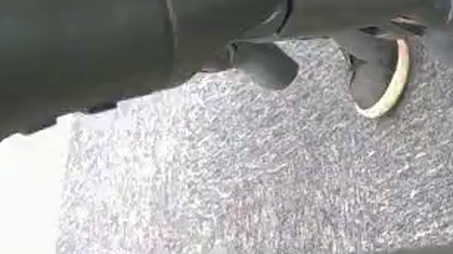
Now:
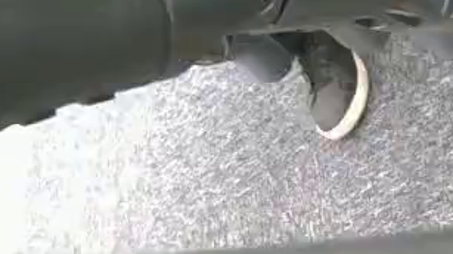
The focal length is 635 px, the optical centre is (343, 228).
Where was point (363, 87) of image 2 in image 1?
[404, 66]
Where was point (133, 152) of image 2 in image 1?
[171, 124]
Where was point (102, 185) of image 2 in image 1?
[140, 156]
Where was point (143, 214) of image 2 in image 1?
[180, 187]
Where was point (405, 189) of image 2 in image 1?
[442, 171]
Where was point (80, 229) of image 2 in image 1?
[118, 199]
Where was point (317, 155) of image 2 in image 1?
[354, 134]
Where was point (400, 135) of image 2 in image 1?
[440, 115]
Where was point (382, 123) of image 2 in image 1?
[422, 103]
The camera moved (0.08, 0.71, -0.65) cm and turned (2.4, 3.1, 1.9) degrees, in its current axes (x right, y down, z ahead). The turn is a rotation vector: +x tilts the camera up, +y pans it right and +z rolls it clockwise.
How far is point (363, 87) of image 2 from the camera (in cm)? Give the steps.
Match in image 1: (404, 66)
Lens distortion: small
Corrected for the turn = (404, 66) rotated by (-2.4, -3.1, -1.9) degrees = (364, 93)
Disparity in y = 93 − 87 = 6 px, too small to triangulate
Depth ≈ 67.8 cm
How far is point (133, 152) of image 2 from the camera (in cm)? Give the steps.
Match in image 1: (171, 124)
Lens distortion: small
Corrected for the turn = (171, 124) rotated by (-2.4, -3.1, -1.9) degrees = (132, 156)
Disparity in y = 156 − 152 = 4 px, too small to triangulate
Depth ≈ 93.3 cm
